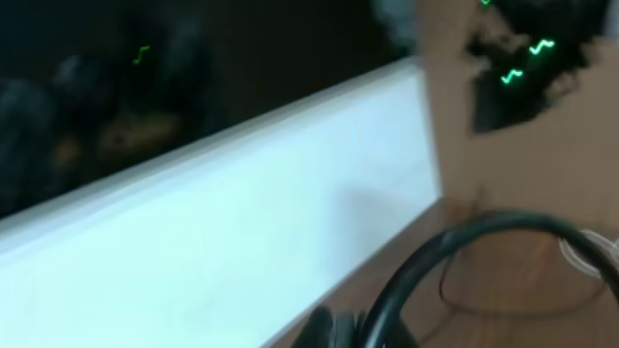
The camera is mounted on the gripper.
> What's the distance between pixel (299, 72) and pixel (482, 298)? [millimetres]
~579 mm
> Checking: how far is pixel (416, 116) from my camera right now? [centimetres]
109.5 cm from the camera.
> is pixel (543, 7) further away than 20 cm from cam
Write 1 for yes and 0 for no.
1
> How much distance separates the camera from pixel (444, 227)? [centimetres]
I'd say 106.7 cm.
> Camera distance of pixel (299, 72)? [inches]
Somewhere near 37.4 in.
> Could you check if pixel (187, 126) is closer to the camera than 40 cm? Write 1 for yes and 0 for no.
0
